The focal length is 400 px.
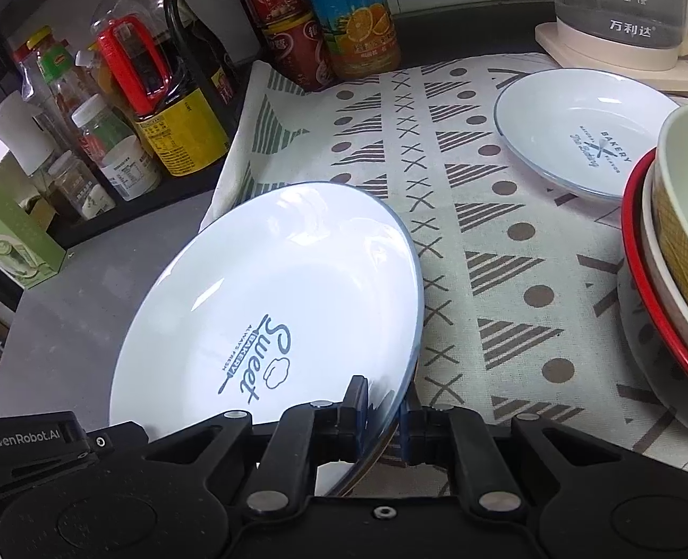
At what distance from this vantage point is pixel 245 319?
21.8cm

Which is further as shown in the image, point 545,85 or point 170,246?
point 170,246

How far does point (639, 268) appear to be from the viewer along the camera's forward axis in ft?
0.374

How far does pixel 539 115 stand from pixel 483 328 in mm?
191

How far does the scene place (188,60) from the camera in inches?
10.26

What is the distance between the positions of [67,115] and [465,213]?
43.0cm

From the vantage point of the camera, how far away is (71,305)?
36.1 cm

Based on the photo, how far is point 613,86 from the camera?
0.254 m

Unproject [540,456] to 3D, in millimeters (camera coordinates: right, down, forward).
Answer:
(38, 34, 65)

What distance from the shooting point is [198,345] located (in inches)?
8.64

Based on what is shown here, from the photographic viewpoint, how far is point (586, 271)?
0.201 m

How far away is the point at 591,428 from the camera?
0.155 meters

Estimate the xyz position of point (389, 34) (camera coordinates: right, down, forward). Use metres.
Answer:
(0.043, -0.267, 0.371)

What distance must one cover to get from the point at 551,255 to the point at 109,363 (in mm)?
346

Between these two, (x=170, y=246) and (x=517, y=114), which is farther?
(x=170, y=246)

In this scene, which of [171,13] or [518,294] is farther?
[171,13]

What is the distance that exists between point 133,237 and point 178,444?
0.367m

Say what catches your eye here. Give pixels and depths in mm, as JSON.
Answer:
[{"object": "kettle", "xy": [633, 0], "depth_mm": 206}, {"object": "patterned cloth", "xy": [484, 239], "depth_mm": 234}]
